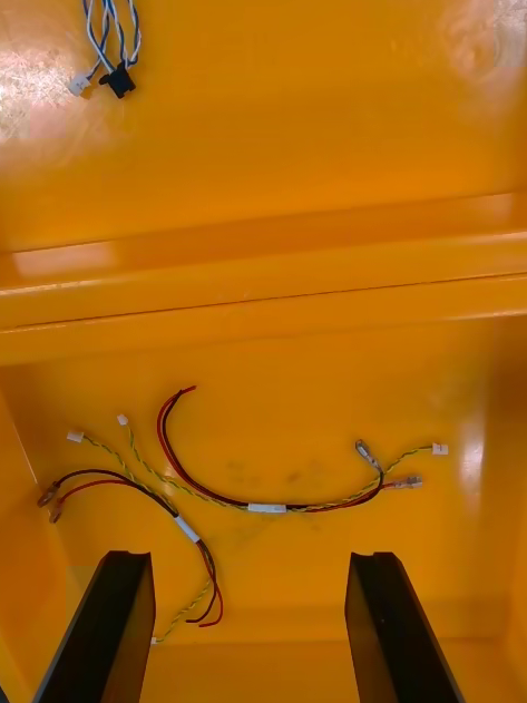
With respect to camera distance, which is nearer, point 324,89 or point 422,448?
point 324,89

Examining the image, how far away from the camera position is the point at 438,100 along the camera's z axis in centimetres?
18.5

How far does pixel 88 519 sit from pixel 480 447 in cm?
24.6

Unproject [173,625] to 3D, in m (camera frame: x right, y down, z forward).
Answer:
(-0.067, 0.204, 0.322)

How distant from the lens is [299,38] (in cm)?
17.6

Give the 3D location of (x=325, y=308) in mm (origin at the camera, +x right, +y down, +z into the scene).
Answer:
(22, -15, 155)

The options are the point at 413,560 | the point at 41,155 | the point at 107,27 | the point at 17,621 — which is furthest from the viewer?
the point at 413,560

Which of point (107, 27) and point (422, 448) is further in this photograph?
point (422, 448)

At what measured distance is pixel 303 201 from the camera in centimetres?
20.1

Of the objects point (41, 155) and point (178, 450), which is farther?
point (178, 450)

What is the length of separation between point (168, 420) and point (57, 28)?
18.9 centimetres

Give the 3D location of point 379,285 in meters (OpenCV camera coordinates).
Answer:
(0.040, -0.023, 0.152)

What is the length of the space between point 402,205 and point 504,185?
0.046 m

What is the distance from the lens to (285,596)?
30.6 centimetres

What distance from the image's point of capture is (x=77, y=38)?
177 mm

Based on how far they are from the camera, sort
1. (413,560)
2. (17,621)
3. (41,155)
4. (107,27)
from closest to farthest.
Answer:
1. (107,27)
2. (41,155)
3. (17,621)
4. (413,560)

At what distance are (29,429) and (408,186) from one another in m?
0.243

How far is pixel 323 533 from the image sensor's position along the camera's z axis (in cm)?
28.1

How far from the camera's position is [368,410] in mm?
244

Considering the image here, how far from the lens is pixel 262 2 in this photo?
0.171m

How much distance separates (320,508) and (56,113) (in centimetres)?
25.1

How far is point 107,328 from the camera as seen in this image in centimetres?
16.0

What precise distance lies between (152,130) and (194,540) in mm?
237
